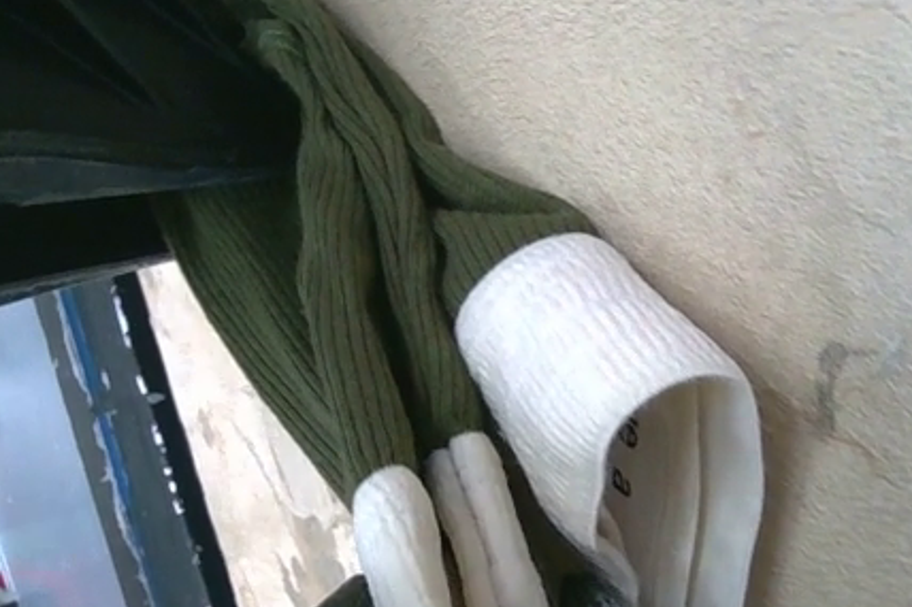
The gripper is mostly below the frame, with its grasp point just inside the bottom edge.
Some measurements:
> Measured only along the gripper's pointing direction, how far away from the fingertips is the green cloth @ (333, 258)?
about 3.2 centimetres
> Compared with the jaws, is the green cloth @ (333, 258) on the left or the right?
left
